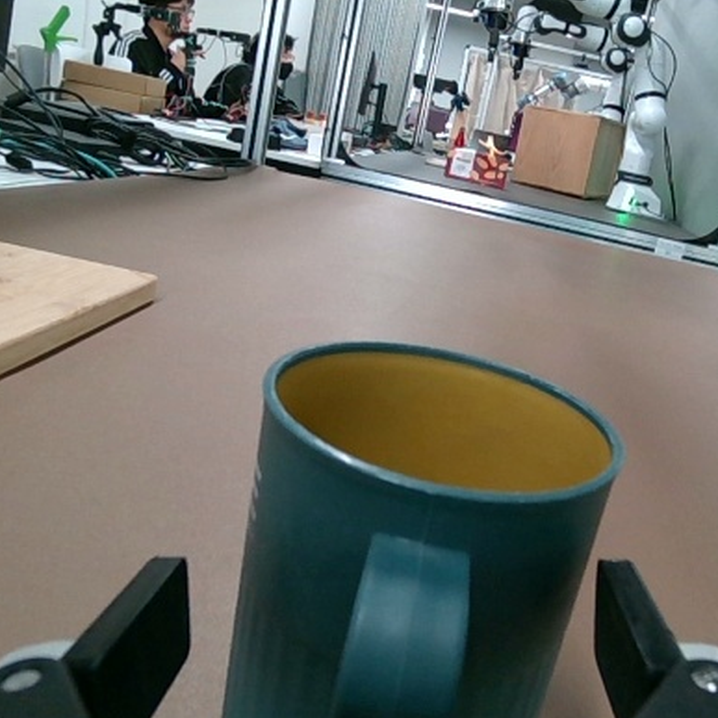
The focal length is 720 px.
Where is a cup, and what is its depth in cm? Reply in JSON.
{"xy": [431, 488], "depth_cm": 11.6}
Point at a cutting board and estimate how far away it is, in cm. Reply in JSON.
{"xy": [28, 299], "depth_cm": 39.2}
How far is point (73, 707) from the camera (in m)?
0.096
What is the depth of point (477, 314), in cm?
66.0
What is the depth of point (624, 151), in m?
2.526
